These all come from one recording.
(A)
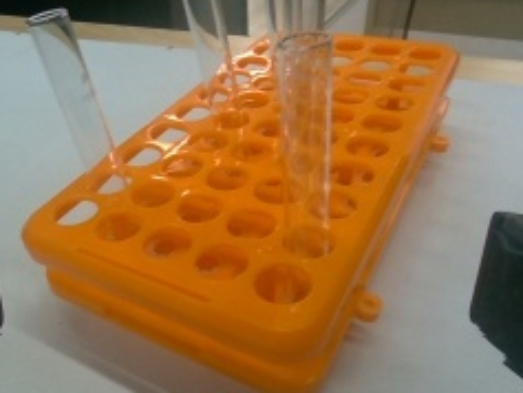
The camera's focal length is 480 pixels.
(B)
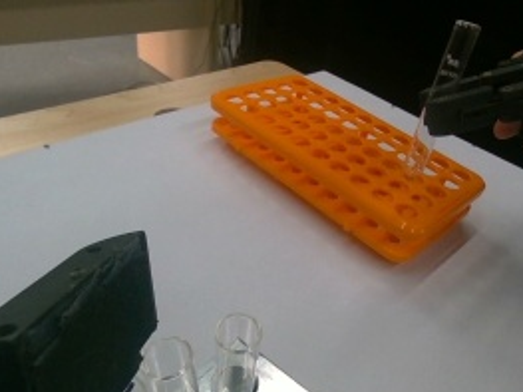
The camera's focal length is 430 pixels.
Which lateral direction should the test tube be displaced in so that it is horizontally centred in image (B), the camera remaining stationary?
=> Left
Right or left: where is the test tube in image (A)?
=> Left
